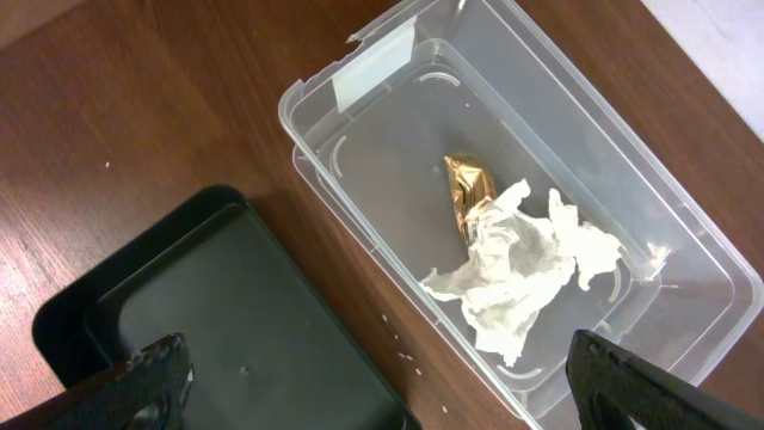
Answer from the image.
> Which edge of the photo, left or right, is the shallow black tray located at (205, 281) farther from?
right
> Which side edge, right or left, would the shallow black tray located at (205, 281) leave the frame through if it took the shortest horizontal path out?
left
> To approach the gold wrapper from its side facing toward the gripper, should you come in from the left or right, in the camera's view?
left
